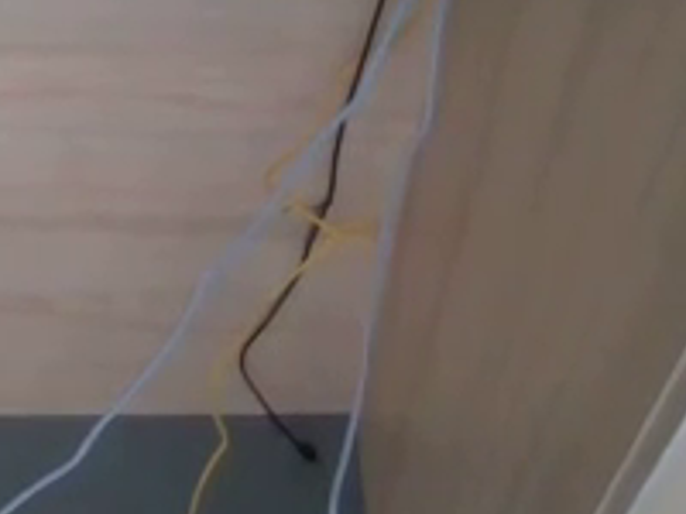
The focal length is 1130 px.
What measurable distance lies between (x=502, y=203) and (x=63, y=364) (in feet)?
2.206

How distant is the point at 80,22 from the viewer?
0.976m

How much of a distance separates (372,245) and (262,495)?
34.2cm

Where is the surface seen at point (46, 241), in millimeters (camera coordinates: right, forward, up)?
(-298, 1163, 15)

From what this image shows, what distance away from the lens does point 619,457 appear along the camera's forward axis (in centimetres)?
59.7

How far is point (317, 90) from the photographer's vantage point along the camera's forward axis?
104.9 centimetres

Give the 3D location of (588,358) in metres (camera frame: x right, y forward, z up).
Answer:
(0.132, 0.640, -0.055)

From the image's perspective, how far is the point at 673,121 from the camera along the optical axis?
0.538 m

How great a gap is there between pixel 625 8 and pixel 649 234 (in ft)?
0.410

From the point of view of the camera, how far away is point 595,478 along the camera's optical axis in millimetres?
632

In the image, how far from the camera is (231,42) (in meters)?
1.005

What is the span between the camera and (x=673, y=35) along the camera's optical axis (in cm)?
54.4

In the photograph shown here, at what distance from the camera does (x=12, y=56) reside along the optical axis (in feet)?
3.262

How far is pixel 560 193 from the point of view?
69.7 centimetres

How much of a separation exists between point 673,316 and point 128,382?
91.0 cm

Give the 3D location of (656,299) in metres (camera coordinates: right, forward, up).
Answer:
(0.146, 0.553, -0.020)
